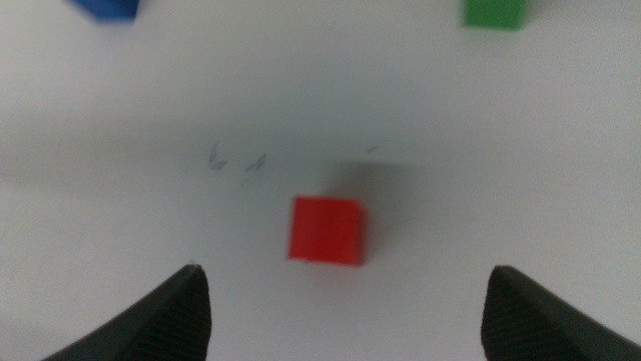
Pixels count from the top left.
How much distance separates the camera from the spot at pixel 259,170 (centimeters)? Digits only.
41.7
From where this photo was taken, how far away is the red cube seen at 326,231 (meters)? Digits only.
0.334
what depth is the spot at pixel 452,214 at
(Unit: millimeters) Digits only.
368
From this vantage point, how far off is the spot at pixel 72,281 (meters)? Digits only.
0.437
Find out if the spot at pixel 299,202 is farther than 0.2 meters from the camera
Yes
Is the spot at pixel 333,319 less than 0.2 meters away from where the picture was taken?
No
